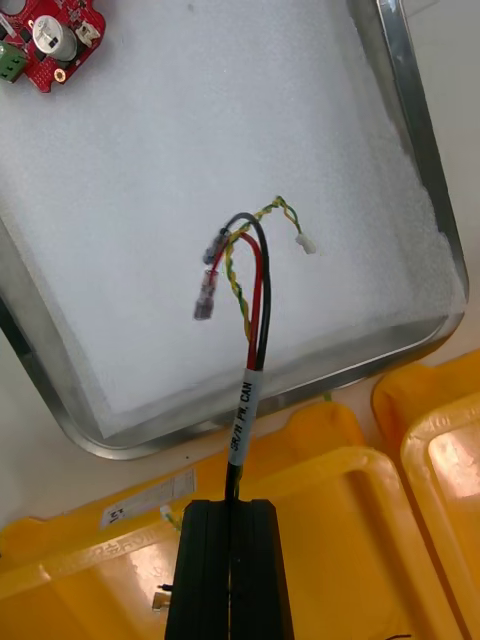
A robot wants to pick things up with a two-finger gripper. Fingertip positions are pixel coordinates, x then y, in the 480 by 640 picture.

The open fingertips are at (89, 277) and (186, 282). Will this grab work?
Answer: No

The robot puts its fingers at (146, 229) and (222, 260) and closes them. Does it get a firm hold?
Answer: No

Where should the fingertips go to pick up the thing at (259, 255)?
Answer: [[224, 282], [295, 285]]

